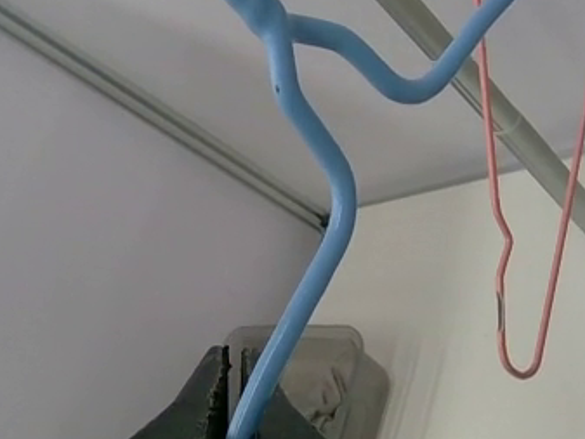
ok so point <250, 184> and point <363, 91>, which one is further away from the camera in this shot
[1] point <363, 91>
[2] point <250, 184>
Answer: 2
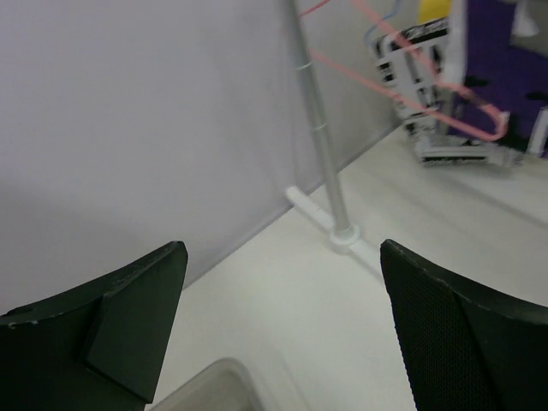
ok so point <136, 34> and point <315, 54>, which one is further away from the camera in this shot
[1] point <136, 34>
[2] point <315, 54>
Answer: 2
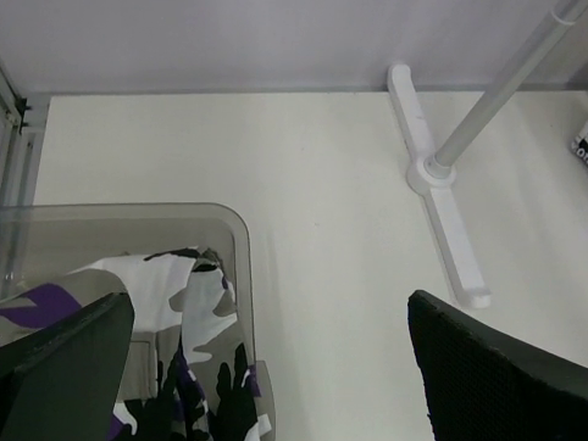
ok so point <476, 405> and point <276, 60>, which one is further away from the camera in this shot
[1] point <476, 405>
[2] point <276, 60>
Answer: 2
